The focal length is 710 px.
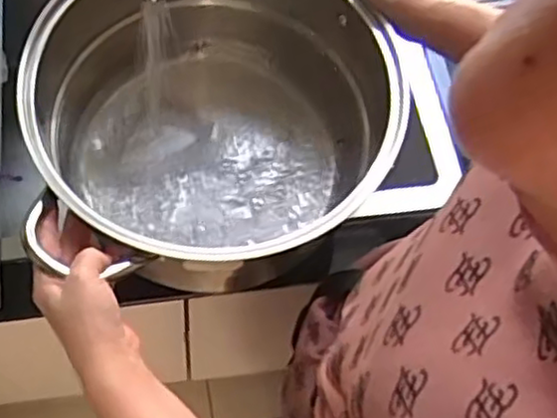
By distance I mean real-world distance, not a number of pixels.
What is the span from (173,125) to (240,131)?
0.07 metres

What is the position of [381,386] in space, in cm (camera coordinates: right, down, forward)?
(4.2, 7.3, 31.0)

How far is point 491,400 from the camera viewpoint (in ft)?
0.88

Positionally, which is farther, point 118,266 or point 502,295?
point 118,266

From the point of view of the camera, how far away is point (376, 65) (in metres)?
0.68

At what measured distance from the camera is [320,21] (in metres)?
0.68

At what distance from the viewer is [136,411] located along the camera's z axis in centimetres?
45.0

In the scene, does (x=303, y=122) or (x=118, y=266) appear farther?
(x=303, y=122)

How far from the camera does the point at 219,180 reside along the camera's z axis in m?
0.72

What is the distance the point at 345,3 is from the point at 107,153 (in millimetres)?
277

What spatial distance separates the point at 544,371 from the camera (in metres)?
0.26

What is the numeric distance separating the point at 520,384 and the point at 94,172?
52.9 centimetres

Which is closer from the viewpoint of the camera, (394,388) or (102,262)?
(394,388)

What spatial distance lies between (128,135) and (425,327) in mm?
482

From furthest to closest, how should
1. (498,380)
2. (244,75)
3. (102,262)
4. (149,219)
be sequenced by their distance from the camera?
(244,75) → (149,219) → (102,262) → (498,380)

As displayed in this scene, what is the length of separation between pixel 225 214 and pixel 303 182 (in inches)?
3.35

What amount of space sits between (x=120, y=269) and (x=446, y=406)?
309mm

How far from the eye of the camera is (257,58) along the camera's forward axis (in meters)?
0.78

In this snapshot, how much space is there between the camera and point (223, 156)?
2.414ft

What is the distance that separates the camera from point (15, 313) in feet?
2.20

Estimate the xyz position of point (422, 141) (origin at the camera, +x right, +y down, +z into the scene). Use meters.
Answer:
(0.141, -0.068, 0.741)

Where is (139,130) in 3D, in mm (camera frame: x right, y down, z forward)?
(-144, -81, 730)

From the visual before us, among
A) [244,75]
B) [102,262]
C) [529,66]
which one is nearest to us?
[529,66]
